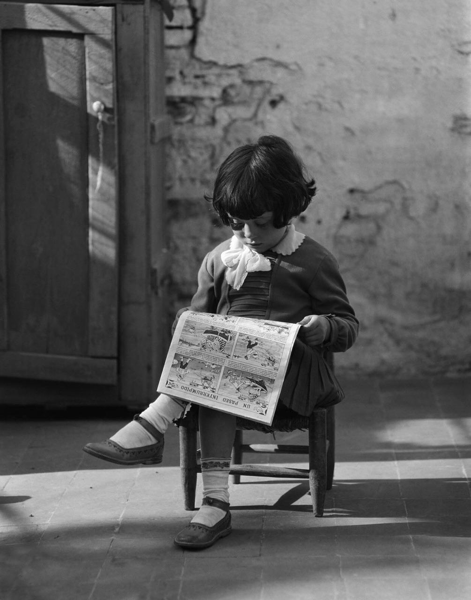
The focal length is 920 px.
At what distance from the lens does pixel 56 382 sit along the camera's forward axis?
459 centimetres

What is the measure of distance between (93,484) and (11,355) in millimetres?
1098

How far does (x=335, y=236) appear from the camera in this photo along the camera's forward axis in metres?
5.17

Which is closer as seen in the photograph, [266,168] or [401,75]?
[266,168]

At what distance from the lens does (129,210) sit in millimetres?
4445

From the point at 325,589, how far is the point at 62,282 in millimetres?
2288

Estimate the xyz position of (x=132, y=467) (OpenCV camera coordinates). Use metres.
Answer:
(-0.43, 0.71, 3.87)

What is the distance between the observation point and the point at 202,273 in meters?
3.31

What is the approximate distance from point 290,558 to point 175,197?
2.73 meters

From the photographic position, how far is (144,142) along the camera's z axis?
4395 mm

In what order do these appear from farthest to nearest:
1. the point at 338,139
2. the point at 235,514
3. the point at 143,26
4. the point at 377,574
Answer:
the point at 338,139
the point at 143,26
the point at 235,514
the point at 377,574

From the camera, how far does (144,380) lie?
4.57 m

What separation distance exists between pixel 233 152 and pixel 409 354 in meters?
2.49

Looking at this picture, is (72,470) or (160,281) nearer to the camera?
(72,470)

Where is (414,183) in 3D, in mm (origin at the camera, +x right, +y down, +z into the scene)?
(995, -645, 5090)

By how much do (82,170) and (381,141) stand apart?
5.56 feet

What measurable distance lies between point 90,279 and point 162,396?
4.64ft

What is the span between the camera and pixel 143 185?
4.43m

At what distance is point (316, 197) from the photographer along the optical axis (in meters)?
5.12

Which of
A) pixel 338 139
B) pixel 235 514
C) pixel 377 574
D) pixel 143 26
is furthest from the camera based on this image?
pixel 338 139

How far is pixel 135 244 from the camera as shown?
4480 mm

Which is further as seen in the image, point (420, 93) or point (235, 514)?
point (420, 93)

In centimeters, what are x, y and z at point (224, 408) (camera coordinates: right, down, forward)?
(-4, 36, 302)
